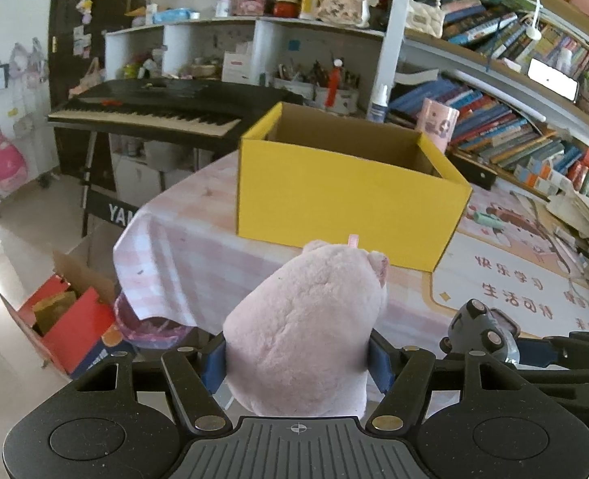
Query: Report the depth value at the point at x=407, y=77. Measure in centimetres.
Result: Approx. 68.8 centimetres
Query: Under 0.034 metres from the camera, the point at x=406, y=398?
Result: No
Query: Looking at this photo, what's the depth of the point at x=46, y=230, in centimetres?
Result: Approx. 139.5 centimetres
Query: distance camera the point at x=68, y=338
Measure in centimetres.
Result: Approx. 65.1 centimetres
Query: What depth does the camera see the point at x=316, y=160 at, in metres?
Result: Approx. 0.277 metres
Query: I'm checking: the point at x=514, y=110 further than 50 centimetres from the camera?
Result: Yes
